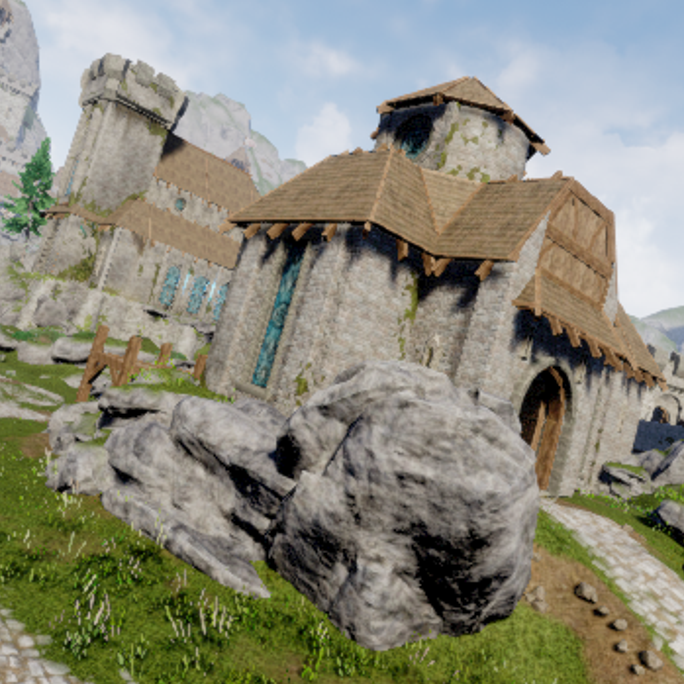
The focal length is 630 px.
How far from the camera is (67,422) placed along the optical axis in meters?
23.0

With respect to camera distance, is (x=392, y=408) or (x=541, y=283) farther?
(x=541, y=283)

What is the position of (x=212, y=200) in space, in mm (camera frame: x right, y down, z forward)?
(-12939, -14138, 60685)

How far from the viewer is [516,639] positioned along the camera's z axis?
43.6ft

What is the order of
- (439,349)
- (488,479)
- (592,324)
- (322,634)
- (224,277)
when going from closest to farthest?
(488,479) → (322,634) → (439,349) → (592,324) → (224,277)

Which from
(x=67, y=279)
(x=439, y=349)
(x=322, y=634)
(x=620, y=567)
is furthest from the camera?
(x=67, y=279)

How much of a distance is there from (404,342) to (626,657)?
9.56m

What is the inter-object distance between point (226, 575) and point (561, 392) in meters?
11.8

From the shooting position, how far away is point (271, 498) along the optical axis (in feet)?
47.4

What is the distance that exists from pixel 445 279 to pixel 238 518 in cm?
922

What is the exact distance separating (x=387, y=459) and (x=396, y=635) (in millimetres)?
3738

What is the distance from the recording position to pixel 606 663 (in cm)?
1270

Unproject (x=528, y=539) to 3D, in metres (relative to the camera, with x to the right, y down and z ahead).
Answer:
(3.52, 3.76, 12.70)

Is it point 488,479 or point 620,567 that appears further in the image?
point 620,567

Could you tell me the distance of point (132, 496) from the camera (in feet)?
51.9

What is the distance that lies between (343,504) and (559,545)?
18.7ft

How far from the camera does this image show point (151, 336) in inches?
2103

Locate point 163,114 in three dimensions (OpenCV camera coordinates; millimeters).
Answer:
(-16511, -21082, 55492)

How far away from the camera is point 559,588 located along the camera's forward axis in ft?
46.6

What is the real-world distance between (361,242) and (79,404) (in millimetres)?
13470

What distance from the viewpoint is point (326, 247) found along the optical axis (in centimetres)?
1824

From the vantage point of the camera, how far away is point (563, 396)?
20.4m

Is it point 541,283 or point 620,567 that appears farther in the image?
point 541,283
